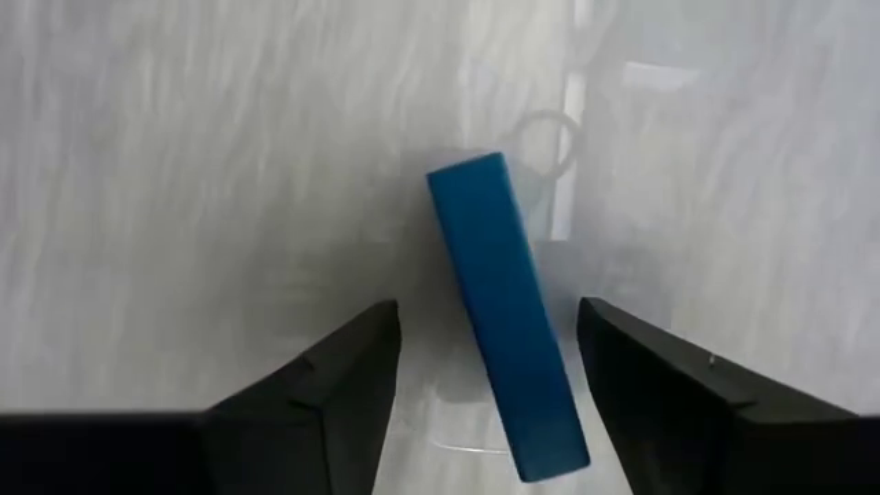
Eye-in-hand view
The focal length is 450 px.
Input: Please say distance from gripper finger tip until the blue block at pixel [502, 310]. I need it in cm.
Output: I'd put it at 2.1 centimeters.
